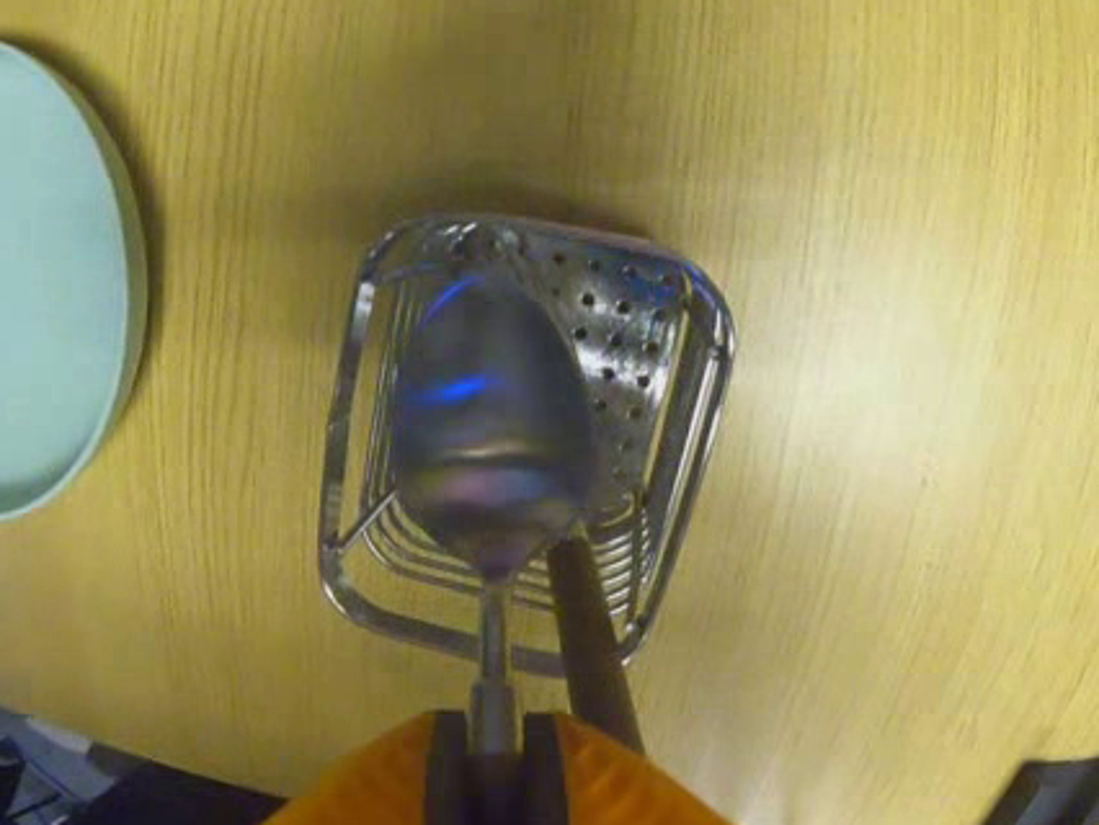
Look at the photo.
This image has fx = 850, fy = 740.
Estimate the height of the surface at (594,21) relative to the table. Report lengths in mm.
approximately 0mm
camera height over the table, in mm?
approximately 253mm
